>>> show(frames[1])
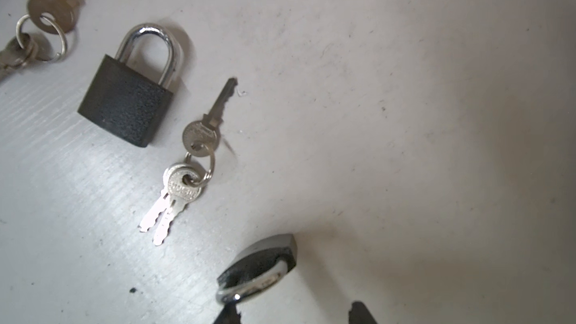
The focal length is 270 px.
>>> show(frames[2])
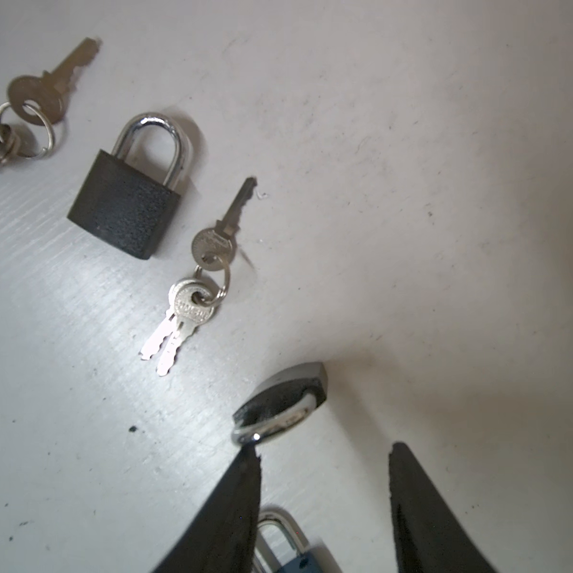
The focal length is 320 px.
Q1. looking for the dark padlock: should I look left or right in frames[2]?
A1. Left

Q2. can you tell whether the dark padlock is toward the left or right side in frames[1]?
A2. Left

